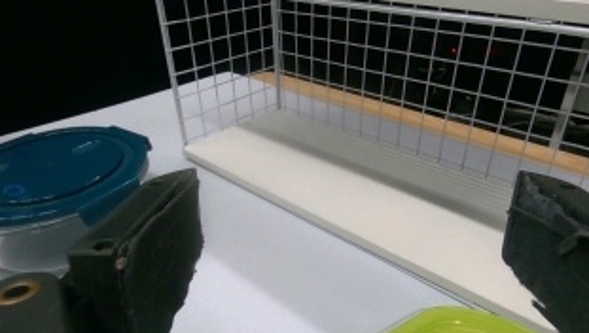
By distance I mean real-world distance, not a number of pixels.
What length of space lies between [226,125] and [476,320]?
1.372 feet

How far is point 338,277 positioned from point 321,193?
9.6 cm

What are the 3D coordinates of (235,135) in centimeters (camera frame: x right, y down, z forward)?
(-6.9, -3.7, 49.6)

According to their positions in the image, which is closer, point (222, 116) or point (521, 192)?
point (521, 192)

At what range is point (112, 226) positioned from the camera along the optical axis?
71 millimetres

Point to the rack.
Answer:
(440, 91)

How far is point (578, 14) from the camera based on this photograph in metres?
0.180

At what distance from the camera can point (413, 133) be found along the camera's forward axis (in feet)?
1.650

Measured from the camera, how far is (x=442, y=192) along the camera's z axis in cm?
37.6

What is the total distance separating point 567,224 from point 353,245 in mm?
266

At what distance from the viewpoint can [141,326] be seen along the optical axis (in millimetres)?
69

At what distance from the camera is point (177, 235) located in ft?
0.270

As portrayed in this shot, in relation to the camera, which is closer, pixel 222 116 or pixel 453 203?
pixel 453 203

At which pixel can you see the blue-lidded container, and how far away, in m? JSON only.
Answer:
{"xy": [33, 192], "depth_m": 0.305}

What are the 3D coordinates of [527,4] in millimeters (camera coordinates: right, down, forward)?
(111, -77, 191)

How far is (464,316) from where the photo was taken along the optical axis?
197 millimetres

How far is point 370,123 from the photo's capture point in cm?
53.0

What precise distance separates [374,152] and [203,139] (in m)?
0.213
